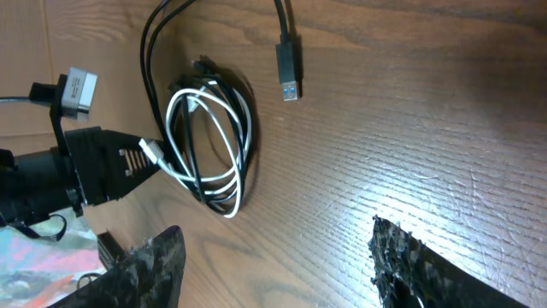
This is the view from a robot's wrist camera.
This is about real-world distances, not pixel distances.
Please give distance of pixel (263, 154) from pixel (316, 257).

8.9 cm.

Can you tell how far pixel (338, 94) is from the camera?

17.4 cm.

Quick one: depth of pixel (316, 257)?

20.6 cm.

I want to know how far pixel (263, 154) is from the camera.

22.9 cm.

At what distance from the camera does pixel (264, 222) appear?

24.0 cm.

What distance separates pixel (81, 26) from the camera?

50.5 cm.

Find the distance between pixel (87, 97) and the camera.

26.1 cm.

